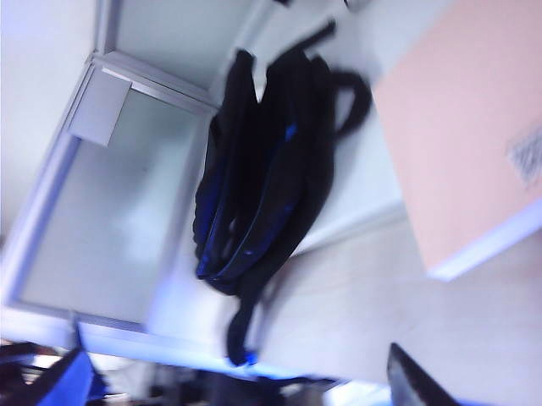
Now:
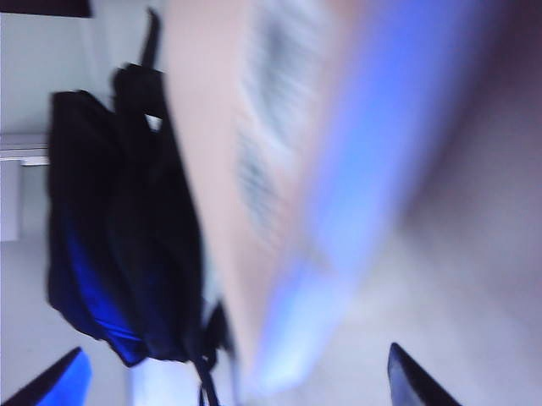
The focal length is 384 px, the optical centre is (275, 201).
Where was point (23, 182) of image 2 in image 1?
[125, 101]
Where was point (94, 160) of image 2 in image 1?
[249, 107]
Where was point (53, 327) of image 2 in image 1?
[109, 231]
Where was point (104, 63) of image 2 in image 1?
[243, 33]
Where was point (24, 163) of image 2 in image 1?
[132, 86]
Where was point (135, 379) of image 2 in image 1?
[158, 302]
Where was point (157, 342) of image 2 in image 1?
[245, 263]
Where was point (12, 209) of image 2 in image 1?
[110, 120]
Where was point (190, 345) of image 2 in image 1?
[261, 278]
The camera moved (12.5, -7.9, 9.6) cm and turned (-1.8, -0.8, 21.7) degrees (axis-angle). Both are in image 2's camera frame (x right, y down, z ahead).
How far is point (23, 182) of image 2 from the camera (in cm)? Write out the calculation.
Match in image 1: (125, 101)
Lens distortion: small
With the camera's turn undone = (125, 101) rotated by (1.8, 0.8, -21.7) degrees = (102, 151)
Shift in x = 102 - 23 = 79 px
Pixels from centre = 102 - 275 = -173 px
Depth = (focal length * move right - pixels from centre * move ahead) / shift = (384 * 12.5 - (-173) * 9.6) / 79 = (4800 - (-1660.8)) / 79 = 6460.8 / 79 = 81.8 cm
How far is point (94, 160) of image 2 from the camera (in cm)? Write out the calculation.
Match in image 1: (249, 107)
Lens distortion: small
With the camera's turn undone = (249, 107) rotated by (1.8, 0.8, -21.7) degrees = (219, 110)
Shift in x = 219 - 94 = 125 px
Pixels from centre = 219 - 275 = -56 px
Depth = (focal length * move right - pixels from centre * move ahead) / shift = (384 * 12.5 - (-56) * 9.6) / 125 = (4800 - (-537.6)) / 125 = 5337.6 / 125 = 42.7 cm
